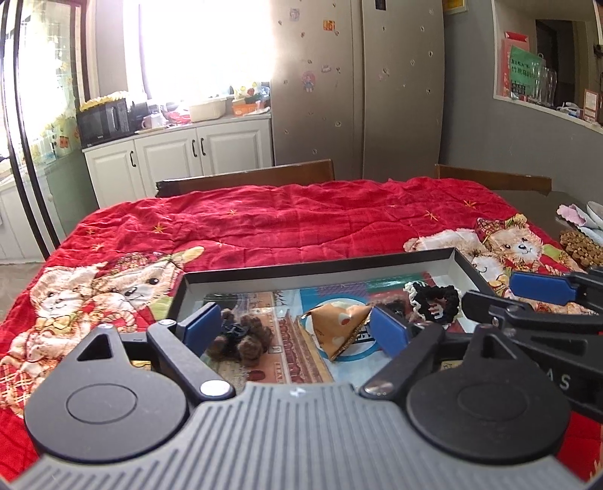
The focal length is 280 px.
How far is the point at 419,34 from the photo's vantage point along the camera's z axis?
3.431ft

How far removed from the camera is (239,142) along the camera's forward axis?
1626 mm

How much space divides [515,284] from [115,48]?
2.550 meters

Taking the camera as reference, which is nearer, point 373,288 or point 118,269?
point 373,288

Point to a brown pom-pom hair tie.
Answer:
(245,337)

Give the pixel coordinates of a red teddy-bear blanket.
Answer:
[302, 222]

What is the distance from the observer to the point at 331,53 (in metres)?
1.094

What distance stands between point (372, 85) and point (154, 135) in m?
1.324

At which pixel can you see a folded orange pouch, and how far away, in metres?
(339,326), 0.223 metres

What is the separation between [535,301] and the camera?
256 millimetres

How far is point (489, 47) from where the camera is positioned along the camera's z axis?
0.843 metres

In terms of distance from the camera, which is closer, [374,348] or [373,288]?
[374,348]

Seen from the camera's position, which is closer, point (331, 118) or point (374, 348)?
point (374, 348)

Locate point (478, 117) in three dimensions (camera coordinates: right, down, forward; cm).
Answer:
(88.5, -60.2, 108.5)

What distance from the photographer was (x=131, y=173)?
163.0cm

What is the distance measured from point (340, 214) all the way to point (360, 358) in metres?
0.273

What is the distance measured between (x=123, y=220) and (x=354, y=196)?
45.6 cm

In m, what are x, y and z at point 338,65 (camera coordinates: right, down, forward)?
(0.186, -0.820, 1.127)

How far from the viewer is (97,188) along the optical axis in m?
1.660

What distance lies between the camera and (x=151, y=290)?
31.7 cm

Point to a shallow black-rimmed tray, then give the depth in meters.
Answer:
(320, 268), 0.300 meters
